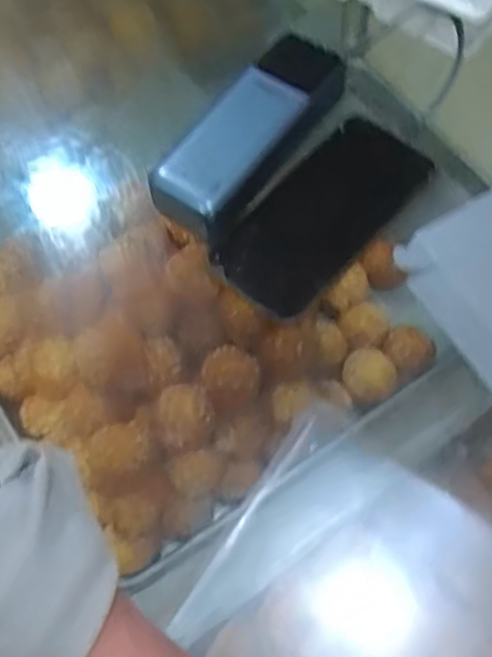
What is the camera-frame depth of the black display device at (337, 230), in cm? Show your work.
Edge pixels: (243, 295), (400, 138)
True size across the line of sight ≈ 14.4 cm
Apparent size = √((400 − 243)² + (295 − 138)²) = 222 px
Focal length ≈ 740 px
Depth = focal length × true size / apparent size = 740 × 14.4 / 222 = 48.0 cm
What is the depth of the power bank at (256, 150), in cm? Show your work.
Edge pixels: (320, 45), (169, 220)
True size across the line of sight ≈ 14.9 cm
Apparent size = √((320 − 169)² + (220 − 45)²) = 231 px
Depth = focal length × true size / apparent size = 740 × 14.9 / 231 = 47.7 cm
